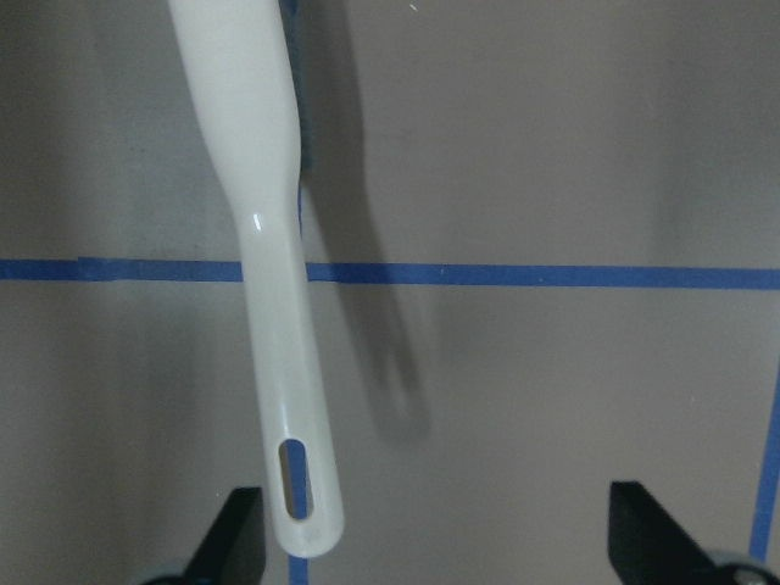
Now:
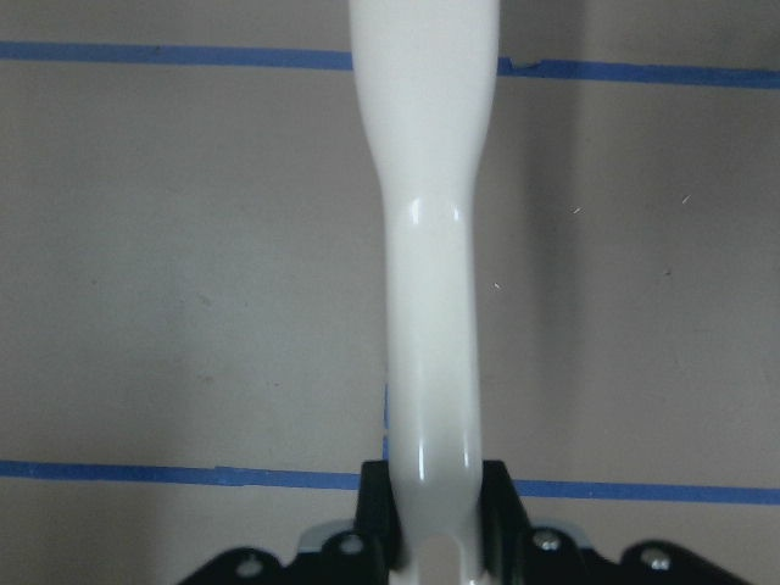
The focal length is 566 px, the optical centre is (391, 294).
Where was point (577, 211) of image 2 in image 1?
out of view
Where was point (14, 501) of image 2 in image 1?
out of view
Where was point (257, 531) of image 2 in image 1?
[137, 337]
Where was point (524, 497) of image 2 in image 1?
[459, 287]
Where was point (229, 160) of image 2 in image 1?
out of view
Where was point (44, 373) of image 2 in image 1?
out of view
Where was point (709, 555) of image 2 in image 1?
[686, 353]
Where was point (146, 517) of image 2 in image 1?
[3, 323]
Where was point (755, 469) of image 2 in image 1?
[744, 245]
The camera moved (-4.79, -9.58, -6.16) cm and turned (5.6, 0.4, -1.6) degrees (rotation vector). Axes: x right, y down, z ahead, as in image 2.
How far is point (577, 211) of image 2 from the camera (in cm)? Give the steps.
Match in image 1: out of view, so can't triangulate
Depth by eye ≈ 31.7 cm
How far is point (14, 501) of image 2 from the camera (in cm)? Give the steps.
Match in image 1: out of view, so can't triangulate
Depth by eye ≈ 33.2 cm
